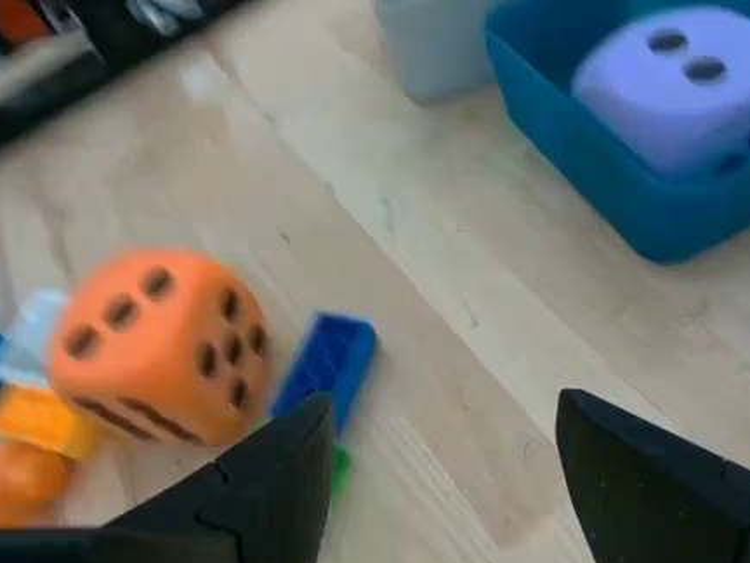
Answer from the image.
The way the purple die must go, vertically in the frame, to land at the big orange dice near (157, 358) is down.
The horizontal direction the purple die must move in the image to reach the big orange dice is left.
